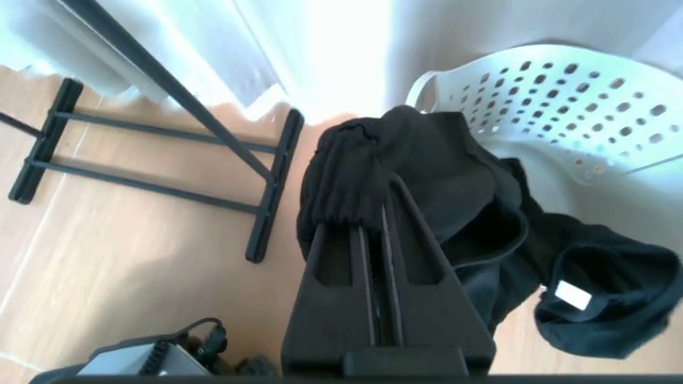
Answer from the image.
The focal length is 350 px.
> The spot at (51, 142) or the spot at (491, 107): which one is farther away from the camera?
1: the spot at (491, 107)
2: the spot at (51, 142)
2
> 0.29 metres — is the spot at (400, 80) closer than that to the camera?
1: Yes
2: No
2
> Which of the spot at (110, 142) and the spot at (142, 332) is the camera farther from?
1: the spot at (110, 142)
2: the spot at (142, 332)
1
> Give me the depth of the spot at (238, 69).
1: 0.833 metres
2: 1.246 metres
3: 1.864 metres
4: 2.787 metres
1
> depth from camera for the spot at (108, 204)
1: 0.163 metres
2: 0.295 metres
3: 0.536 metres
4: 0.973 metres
4
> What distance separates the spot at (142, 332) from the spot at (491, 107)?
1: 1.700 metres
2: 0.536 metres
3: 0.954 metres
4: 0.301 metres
3
